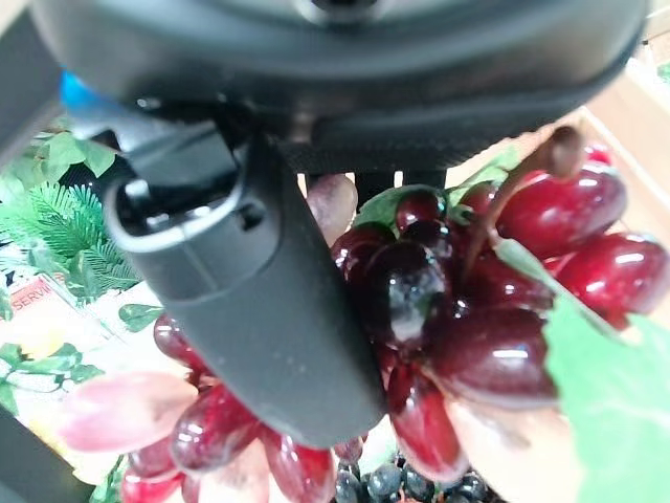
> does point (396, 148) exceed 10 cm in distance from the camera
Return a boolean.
False
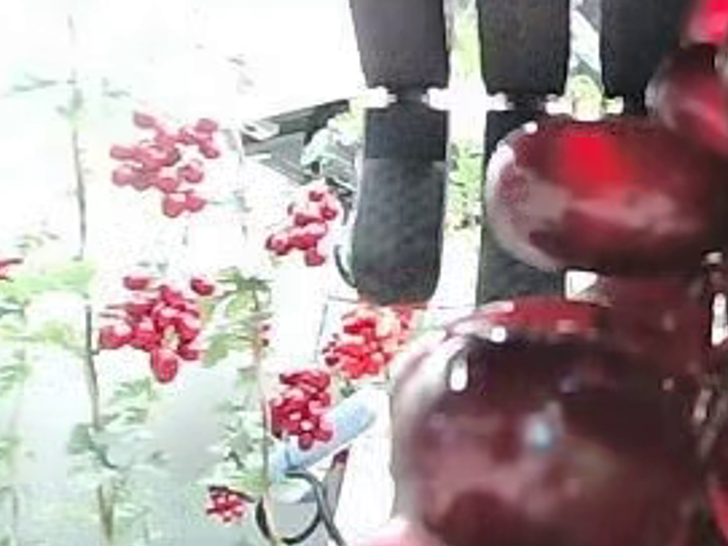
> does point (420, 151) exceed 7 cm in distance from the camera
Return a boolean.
True
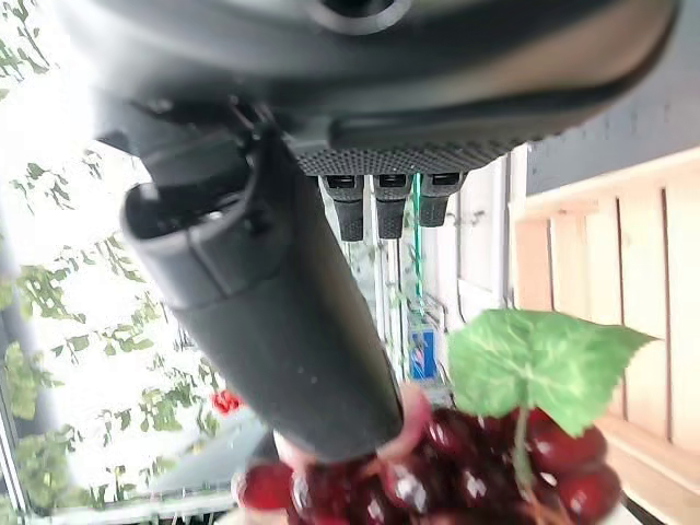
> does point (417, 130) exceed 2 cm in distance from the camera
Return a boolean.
True
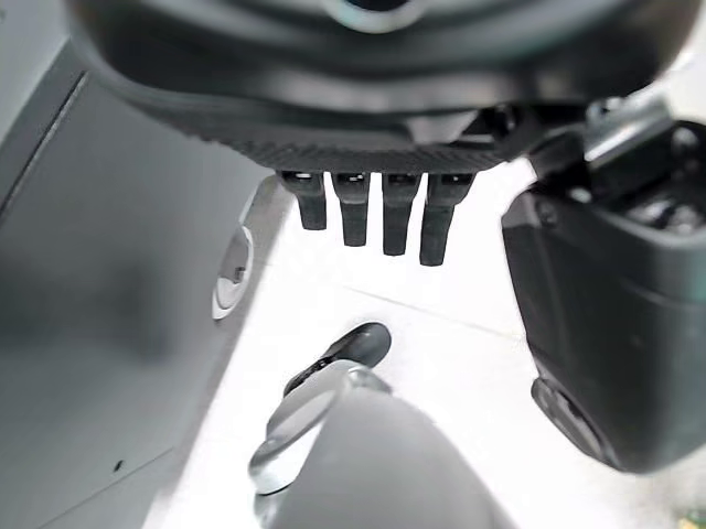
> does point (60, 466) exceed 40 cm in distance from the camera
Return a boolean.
False
